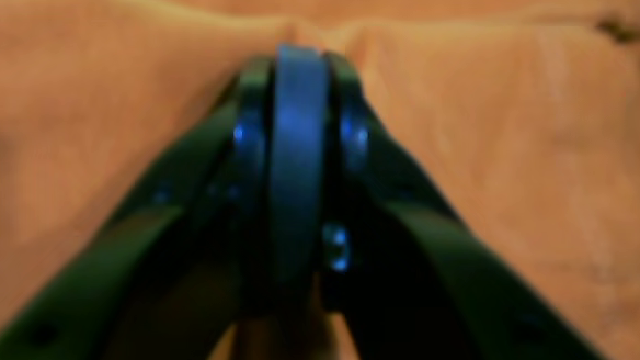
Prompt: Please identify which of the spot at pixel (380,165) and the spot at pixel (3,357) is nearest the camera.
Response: The spot at pixel (3,357).

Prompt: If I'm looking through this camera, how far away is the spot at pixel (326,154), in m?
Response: 0.101 meters.

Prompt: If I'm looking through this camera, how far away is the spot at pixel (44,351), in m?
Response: 0.060 meters.

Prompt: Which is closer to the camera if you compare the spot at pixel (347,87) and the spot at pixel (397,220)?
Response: The spot at pixel (397,220).

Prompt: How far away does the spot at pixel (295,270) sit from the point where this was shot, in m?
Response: 0.100 meters.

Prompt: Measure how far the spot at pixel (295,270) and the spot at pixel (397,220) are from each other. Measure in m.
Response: 0.025 meters.

